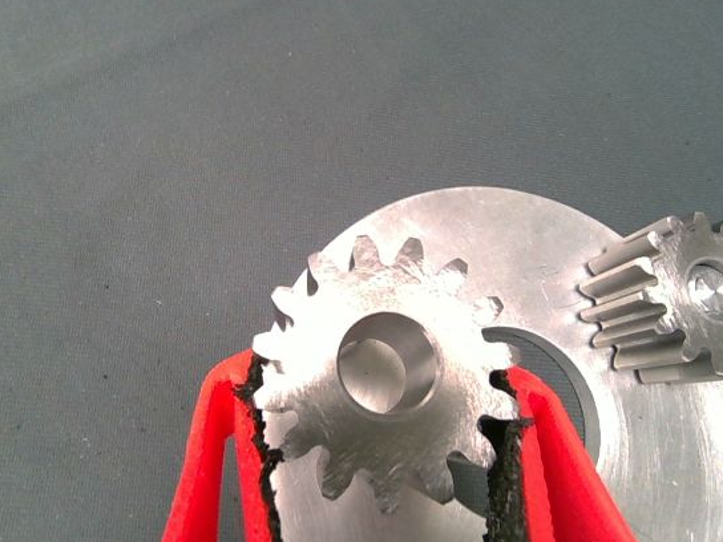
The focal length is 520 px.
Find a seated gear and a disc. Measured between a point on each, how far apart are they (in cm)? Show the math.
Seated gear: pixel (678, 302), depth ~ 12.0 cm
Disc: pixel (525, 257), depth ~ 14.8 cm
Gap in the image plane ~ 2.7 cm
Depth gap = 14.8 - 12.0 = 2.8 cm
Straight-line distance = sqrt(gap in the image plane**2 + depth gap**2) = sqrt(2.7**2 + 2.8**2) = 3.9 cm
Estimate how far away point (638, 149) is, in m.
0.173
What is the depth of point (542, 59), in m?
0.181
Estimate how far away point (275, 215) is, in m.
0.152
